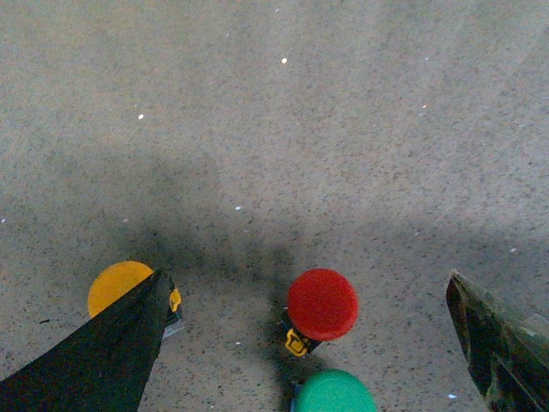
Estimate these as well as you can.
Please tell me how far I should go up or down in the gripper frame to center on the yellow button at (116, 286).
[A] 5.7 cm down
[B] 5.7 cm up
[A] 5.7 cm down

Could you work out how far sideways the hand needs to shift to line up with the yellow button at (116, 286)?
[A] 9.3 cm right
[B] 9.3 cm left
[B] 9.3 cm left

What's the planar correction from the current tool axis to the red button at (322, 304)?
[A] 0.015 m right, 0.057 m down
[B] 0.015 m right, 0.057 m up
[A] 0.015 m right, 0.057 m down

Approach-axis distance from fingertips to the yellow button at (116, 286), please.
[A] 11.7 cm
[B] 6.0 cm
[B] 6.0 cm

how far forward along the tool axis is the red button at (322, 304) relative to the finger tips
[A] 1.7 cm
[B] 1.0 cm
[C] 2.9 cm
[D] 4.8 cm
[D] 4.8 cm

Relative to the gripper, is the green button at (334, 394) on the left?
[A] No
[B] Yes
[A] No

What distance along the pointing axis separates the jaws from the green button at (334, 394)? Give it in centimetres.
1.2 cm

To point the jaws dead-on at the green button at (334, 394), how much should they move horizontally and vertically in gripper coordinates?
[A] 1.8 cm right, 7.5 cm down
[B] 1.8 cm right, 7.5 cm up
[A] 1.8 cm right, 7.5 cm down

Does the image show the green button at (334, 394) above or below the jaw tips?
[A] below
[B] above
[A] below

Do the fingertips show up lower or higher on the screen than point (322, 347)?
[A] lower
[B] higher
[B] higher

